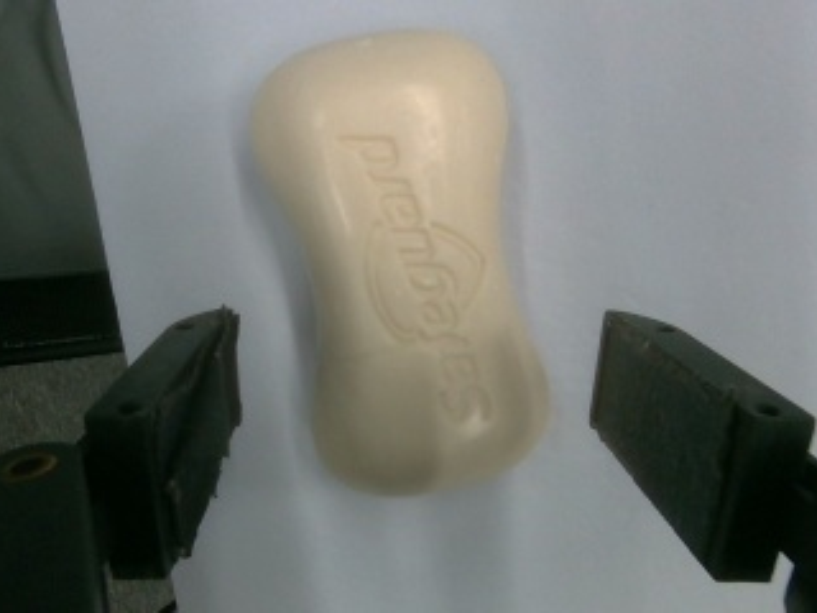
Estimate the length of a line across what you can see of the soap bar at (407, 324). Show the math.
Real size: about 9.4 cm
Edges: (367, 36), (431, 488)
Apparent size = sqrt((431 - 367)^2 + (488 - 36)^2) = 457 px
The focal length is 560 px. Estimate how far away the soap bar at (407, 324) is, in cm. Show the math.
Distance = focal length * real size / apparent size = 560 * 9.4 / 457 = 11.5 cm
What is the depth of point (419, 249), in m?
0.109
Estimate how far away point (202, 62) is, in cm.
12.7
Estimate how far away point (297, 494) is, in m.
0.146
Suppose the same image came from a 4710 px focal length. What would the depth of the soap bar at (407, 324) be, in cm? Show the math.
Distance = focal length * real size / apparent size = 4710 * 9.4 / 457 = 96.9 cm
